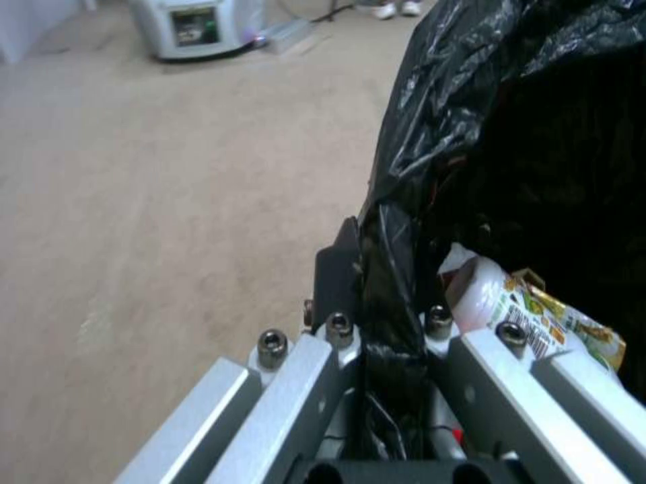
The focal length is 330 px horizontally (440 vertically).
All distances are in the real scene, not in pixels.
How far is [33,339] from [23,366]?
1.55 inches

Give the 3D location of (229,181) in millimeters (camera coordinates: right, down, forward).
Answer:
(-226, -116, 810)

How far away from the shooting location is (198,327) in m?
0.56

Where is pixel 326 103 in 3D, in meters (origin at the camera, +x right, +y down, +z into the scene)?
(0.018, -0.333, 1.033)

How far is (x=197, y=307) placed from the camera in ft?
1.93

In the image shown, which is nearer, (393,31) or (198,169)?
(198,169)

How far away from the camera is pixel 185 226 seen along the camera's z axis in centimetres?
71.8

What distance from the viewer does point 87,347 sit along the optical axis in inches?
21.55

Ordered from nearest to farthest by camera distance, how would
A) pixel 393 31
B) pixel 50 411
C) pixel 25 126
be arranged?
pixel 50 411 → pixel 25 126 → pixel 393 31

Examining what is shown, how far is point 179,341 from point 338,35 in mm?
1182

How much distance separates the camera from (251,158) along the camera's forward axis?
0.86 meters

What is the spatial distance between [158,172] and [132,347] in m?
0.41

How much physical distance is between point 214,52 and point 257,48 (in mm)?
172

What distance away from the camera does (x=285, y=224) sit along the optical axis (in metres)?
0.71

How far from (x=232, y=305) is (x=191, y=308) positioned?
0.242 ft

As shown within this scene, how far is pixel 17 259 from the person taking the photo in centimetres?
67.2

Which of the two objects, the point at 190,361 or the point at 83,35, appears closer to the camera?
the point at 190,361

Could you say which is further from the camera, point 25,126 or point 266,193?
point 25,126

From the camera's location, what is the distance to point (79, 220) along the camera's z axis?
2.428ft

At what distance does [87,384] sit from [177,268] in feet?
0.67

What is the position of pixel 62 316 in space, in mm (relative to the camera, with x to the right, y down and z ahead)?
(-466, 98, 587)

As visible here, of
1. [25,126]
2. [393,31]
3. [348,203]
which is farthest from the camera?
[393,31]

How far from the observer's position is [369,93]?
1064mm
